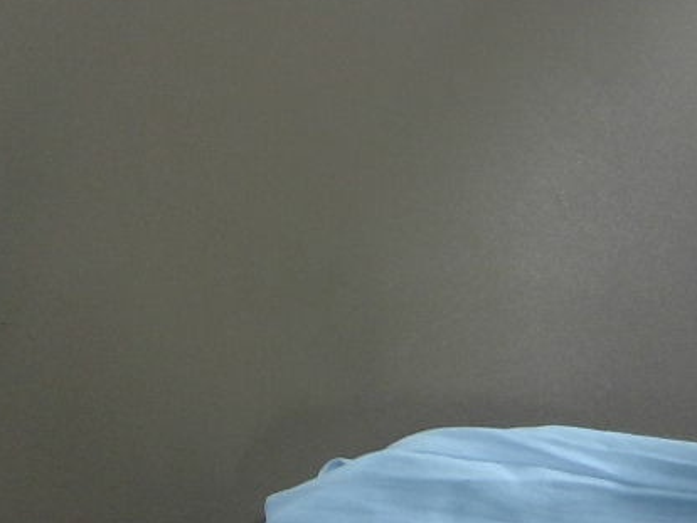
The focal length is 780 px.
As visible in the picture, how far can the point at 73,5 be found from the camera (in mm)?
265

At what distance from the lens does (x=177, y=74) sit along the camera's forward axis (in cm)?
25.8

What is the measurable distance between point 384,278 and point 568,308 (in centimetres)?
5.7

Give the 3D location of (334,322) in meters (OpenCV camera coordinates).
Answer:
(-0.004, 0.018, 0.229)

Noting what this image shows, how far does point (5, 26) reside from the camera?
259 millimetres

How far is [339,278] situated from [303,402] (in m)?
0.039

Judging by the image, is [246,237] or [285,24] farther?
[285,24]

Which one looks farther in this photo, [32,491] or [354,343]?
[354,343]

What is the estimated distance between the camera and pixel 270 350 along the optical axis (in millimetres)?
223

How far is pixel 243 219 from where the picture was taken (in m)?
0.239

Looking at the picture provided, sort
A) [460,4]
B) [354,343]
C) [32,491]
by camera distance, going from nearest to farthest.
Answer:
[32,491] < [354,343] < [460,4]

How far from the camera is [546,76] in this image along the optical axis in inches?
10.85

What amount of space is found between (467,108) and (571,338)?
0.282 feet

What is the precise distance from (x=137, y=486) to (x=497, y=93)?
17.1 cm

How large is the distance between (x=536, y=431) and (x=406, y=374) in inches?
1.51

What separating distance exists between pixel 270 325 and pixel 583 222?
0.349 ft

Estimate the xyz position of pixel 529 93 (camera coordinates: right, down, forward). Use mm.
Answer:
(64, -59, 272)

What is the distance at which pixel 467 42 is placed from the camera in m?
0.278

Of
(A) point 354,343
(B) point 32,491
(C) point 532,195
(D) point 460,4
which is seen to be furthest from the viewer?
(D) point 460,4

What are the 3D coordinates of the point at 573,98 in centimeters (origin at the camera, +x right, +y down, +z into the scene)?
(7.9, -5.8, 27.2)

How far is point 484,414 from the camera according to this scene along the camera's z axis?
0.220m

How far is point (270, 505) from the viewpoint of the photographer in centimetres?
20.2

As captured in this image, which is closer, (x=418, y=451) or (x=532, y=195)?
(x=418, y=451)
